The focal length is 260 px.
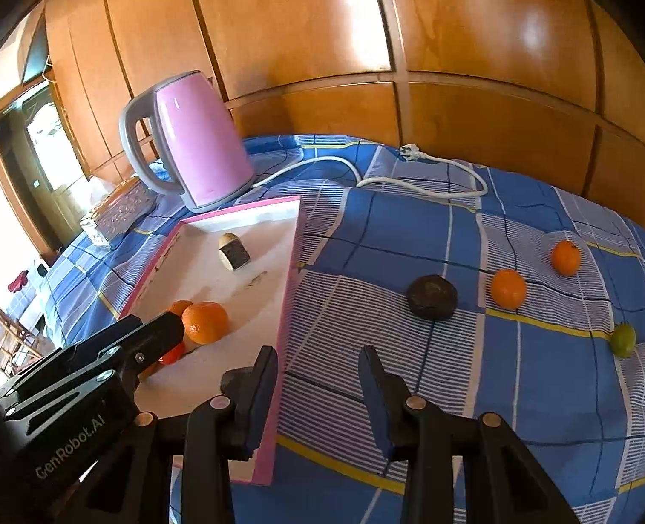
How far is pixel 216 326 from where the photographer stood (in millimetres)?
197

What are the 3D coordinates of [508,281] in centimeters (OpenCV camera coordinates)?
(15.9, 1.4, 18.2)

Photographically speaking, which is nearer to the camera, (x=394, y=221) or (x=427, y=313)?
(x=427, y=313)

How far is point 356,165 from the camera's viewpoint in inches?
16.96

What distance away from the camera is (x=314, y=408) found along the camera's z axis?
6.20 inches

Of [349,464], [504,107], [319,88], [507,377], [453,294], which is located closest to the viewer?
[349,464]

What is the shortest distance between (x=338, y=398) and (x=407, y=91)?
465 millimetres

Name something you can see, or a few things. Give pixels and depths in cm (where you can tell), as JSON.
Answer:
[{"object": "dark round fruit", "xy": [431, 296], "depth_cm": 19.4}, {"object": "pink-rimmed tray", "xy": [289, 283], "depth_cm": 21.6}, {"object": "green lime", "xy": [623, 339]}]

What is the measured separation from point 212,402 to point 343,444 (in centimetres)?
10.7

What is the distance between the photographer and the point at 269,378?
93 millimetres

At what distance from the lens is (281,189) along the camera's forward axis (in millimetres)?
388

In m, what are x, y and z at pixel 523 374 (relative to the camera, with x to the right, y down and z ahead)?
(0.155, 0.082, 0.142)

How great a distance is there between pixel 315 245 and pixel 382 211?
0.089 metres

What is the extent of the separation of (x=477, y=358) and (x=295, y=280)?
0.562 feet

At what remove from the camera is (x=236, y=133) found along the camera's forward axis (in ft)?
1.296

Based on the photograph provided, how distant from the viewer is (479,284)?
21.4cm

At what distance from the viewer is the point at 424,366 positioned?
169 mm
